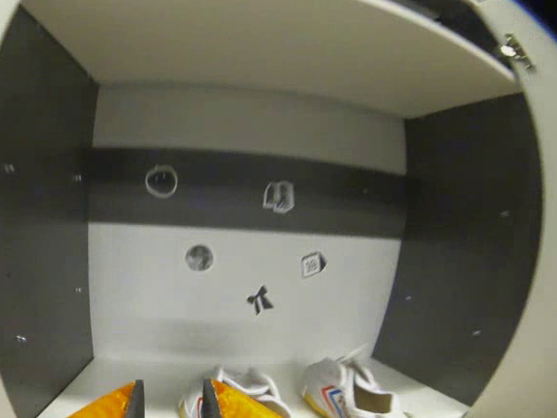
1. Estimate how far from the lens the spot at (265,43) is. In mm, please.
It's about 288 millimetres away.
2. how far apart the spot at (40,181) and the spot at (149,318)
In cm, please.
I'd say 28.4 centimetres.
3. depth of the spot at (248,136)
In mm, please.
411 millimetres.
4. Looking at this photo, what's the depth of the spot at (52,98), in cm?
It's 21.7 centimetres away.
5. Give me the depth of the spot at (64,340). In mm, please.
It's 257 millimetres away.
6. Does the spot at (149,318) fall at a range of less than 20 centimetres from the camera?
No.
